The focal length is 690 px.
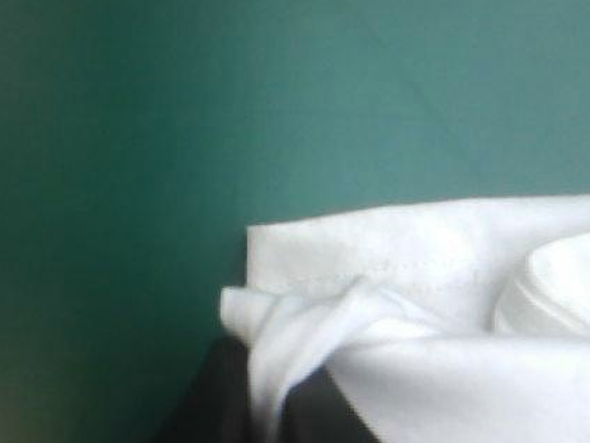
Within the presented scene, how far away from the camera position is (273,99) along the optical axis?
184 mm

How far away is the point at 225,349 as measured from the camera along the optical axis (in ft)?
0.360

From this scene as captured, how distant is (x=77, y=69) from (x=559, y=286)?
13.2cm

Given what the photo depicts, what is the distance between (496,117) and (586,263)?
0.044m

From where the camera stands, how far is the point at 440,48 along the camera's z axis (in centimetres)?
18.9

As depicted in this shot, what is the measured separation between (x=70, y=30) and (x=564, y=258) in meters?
0.138

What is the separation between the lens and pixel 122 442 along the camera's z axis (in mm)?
167

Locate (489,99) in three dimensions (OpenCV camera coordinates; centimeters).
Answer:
(5.1, -3.3, 18.7)

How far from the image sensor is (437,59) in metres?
0.188

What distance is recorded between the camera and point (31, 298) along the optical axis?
17.1 cm

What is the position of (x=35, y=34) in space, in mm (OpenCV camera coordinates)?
(-70, -50, 184)

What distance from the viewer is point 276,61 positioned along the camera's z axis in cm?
18.6

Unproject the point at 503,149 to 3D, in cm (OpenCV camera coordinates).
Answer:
(5.4, -1.9, 18.4)

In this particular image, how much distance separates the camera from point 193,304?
0.568ft

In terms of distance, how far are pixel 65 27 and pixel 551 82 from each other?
13.1 centimetres

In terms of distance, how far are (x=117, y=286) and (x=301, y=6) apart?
0.090 metres

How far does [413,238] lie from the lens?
0.169m

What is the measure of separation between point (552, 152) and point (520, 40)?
0.032 m
